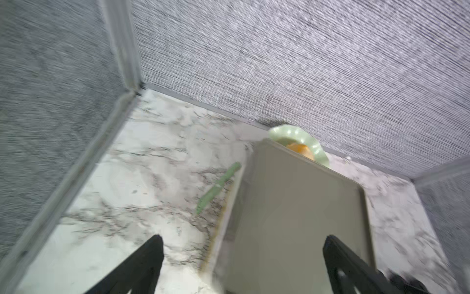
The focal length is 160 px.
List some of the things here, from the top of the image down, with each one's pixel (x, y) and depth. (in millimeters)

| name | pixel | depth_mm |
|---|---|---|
| light green bowl | [285, 135] | 532 |
| green plastic knife | [218, 185] | 421 |

